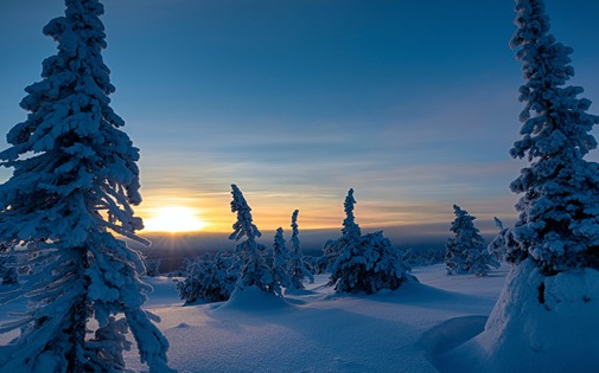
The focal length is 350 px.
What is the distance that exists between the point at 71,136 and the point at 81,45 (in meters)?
1.87

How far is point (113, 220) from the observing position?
25.8 ft

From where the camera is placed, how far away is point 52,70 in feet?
26.1

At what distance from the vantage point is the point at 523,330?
24.4 feet

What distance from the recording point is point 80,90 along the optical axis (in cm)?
778

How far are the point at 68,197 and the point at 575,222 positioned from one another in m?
10.9

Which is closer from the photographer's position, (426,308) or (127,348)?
(127,348)

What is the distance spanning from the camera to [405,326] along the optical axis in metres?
11.9

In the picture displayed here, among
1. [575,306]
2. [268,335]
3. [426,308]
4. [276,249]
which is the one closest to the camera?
[575,306]

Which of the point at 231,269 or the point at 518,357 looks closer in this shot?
the point at 518,357

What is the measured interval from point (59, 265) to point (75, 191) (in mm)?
1459

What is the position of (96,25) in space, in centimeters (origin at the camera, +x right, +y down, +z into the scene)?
(-414, -334, 817)

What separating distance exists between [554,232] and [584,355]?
9.08 feet

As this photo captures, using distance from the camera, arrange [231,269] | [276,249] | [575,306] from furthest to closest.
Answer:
[276,249] → [231,269] → [575,306]

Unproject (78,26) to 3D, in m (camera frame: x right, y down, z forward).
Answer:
(-4.46, -3.28, 8.14)

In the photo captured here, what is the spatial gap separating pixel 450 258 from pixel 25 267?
150 ft

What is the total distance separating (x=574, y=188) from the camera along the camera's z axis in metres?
7.83

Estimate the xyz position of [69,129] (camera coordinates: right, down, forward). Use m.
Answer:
(-4.19, -1.02, 7.24)

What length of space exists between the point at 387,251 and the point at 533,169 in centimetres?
1637

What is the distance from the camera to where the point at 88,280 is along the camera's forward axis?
24.0 ft

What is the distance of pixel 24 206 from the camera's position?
293 inches

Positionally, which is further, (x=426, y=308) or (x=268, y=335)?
(x=426, y=308)

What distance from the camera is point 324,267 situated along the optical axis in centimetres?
2982
